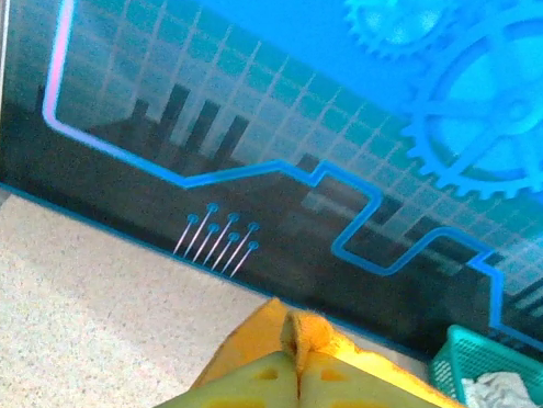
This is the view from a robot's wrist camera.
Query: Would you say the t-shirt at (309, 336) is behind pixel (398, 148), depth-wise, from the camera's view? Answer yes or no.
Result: No.
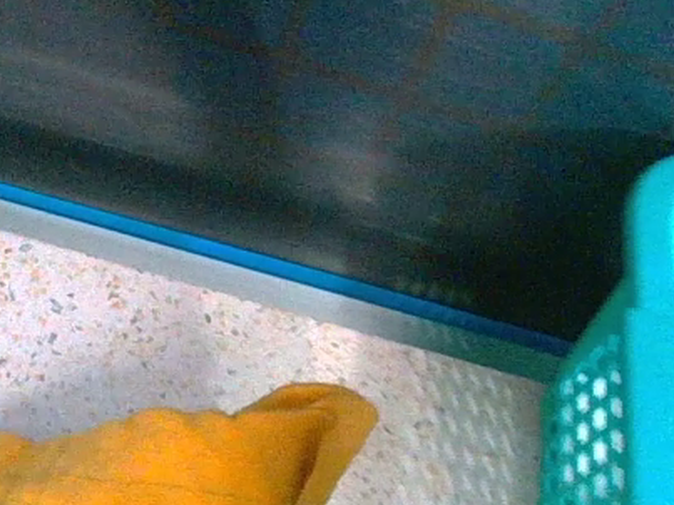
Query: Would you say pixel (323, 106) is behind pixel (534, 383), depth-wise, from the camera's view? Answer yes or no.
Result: No.
